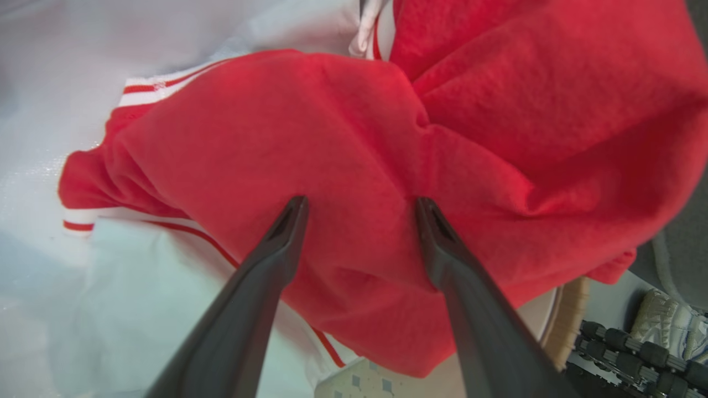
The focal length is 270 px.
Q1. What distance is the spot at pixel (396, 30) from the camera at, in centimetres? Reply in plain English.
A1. The camera is separated from the spot at pixel (396, 30) by 11.0 cm.

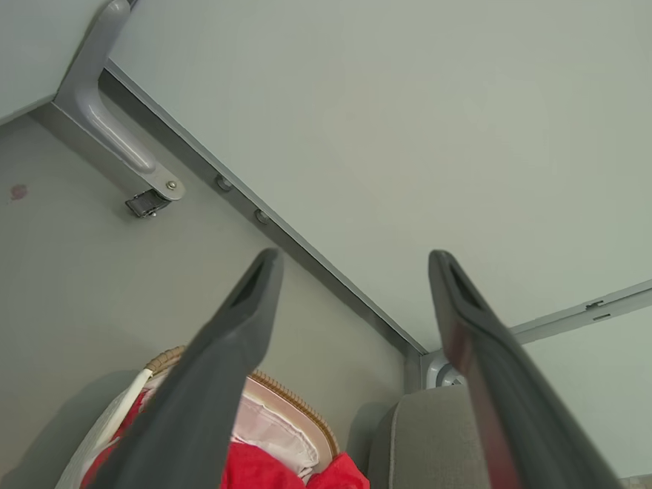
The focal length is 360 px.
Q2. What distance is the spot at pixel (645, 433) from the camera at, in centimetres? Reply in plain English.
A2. The camera is separated from the spot at pixel (645, 433) by 100.8 cm.

